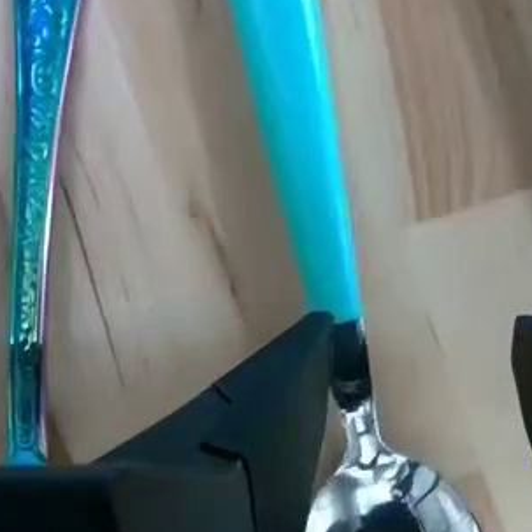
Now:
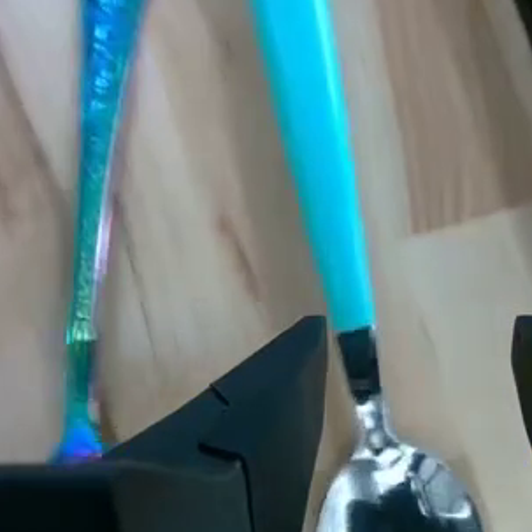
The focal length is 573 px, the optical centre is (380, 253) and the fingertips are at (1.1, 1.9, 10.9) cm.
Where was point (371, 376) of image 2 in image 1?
[360, 378]
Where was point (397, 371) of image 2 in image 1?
[391, 373]
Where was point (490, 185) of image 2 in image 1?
[503, 166]
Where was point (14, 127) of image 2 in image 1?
out of view
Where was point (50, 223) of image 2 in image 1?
out of view
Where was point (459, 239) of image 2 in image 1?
[467, 224]
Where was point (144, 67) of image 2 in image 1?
[93, 26]
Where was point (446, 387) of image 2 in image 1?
[448, 388]
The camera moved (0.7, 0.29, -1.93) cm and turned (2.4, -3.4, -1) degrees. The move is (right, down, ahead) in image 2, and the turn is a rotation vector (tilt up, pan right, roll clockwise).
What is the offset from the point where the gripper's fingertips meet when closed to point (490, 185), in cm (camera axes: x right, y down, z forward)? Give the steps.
In image 1: (503, 166)
Lens distortion: small
Without the rotation = (503, 166) rotated by (-2.4, 3.4, 1) degrees = (540, 192)
Disparity in x = 540 - 490 = 50 px
Pixels from centre = 540 - 380 = 160 px
Depth = (focal length * move right - pixels from centre * move ahead) / disparity = (573 * 0.7 - 160 * (-1.93)) / 50 = (401.1 - (-308.8)) / 50 = 709.9 / 50 = 14.2 cm
Right of the camera = (x - centre x) * depth / focal length = (490 - 380) * 14.2 / 573 = 2.7 cm
Down from the camera = (y - centre y) * depth / focal length = (185 - 253) * 14.2 / 573 = -1.7 cm
Offset = (right, down, depth) - fingertips = (2.7, -1.7, 14.2) - (1.1, 1.9, 10.9) = (1.6, -3.6, 3.3) cm
If I closed now, would that point be between the fingertips? no
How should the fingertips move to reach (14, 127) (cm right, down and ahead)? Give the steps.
In image 1: out of view, so can't triangulate
Depth by eye ≈ 13.8 cm
Right of the camera = (x - centre x) * depth / focal length = (14 - 380) * 13.8 / 573 = -8.8 cm
Down from the camera = (y - centre y) * depth / focal length = (127 - 253) * 13.8 / 573 = -3.0 cm
Offset = (right, down, depth) - fingertips = (-8.8, -3.0, 13.8) - (1.1, 1.9, 10.9) = (-9.9, -4.9, 2.9) cm
If I closed now, would that point be between the fingertips? no
